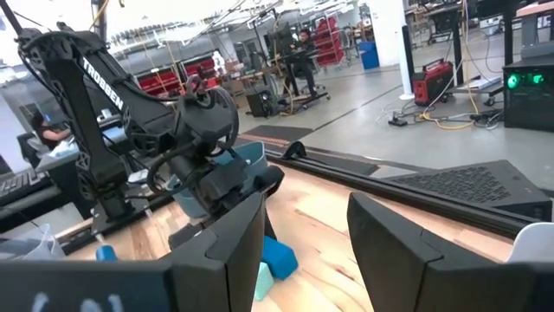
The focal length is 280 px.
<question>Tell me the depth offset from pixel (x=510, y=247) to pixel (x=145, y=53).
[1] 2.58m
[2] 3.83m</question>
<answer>2</answer>
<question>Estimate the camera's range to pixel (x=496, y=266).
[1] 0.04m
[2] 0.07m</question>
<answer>1</answer>
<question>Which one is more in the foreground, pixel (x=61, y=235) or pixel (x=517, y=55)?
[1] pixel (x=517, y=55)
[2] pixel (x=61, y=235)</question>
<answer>2</answer>
